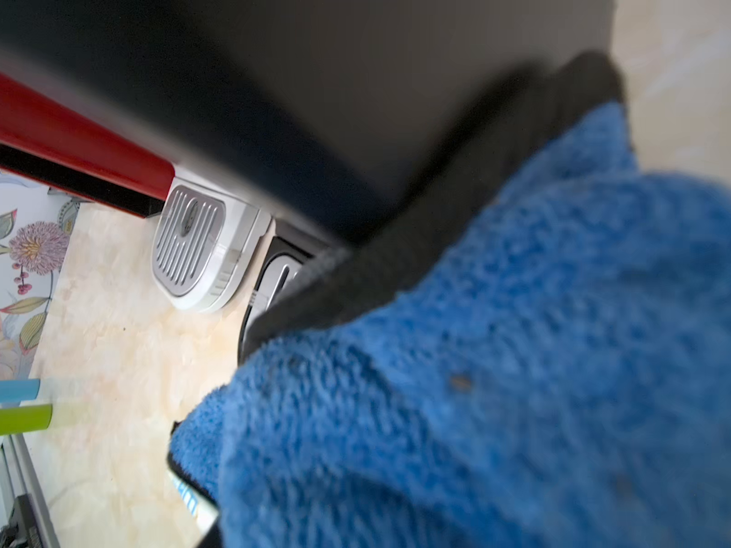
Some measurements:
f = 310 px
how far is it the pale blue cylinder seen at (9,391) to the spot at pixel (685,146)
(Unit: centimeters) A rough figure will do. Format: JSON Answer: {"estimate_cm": 70}
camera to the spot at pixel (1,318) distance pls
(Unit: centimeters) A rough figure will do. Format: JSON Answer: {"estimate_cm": 46}
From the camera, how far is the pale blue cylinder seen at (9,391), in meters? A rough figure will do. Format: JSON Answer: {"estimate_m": 0.39}
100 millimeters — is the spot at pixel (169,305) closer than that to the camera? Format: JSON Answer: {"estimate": false}
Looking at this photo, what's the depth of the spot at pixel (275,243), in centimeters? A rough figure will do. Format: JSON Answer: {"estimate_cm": 20}
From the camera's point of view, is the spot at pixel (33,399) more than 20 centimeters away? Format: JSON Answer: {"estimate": true}
